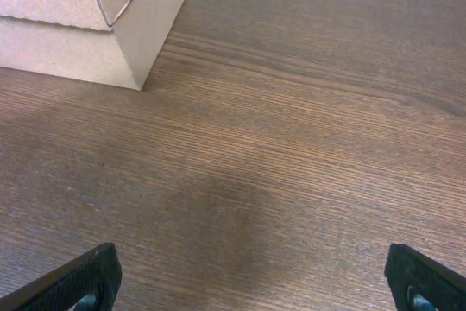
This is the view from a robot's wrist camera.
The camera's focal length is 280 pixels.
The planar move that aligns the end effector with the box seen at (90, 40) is 113 millimeters to the left and 64 millimeters up.
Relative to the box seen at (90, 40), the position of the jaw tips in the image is lower.
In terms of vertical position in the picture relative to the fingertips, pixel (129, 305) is further down.
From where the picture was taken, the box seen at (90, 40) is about 188 millimeters away.
